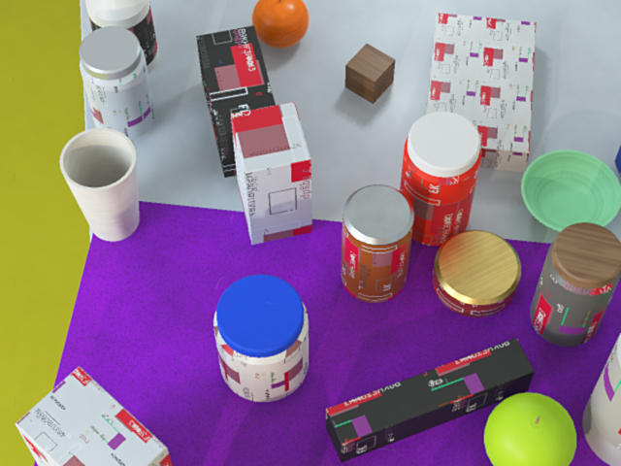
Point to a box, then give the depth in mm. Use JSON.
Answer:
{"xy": [273, 172], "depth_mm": 1142}

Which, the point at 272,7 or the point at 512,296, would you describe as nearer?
the point at 512,296

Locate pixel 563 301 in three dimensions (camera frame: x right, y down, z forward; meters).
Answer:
(0.231, 0.062, 1.109)

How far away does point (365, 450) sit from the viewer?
3.678 ft

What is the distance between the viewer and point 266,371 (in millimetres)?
1091

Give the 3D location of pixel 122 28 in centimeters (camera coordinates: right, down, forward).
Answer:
(-19.2, -20.9, 124.0)

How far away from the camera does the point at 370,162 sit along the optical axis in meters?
1.298

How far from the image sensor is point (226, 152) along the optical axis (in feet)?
4.102

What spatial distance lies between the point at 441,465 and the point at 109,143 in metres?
0.447

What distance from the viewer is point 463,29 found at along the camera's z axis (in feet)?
4.414

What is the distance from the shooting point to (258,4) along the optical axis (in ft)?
4.423

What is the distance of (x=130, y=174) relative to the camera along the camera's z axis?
3.804 feet

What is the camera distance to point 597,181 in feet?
4.160

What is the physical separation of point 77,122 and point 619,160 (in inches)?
47.12

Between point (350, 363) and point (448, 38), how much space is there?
395 millimetres

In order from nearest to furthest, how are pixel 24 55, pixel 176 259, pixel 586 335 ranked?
pixel 586 335 → pixel 176 259 → pixel 24 55

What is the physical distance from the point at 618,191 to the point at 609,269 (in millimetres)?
188

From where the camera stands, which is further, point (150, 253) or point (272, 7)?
point (272, 7)
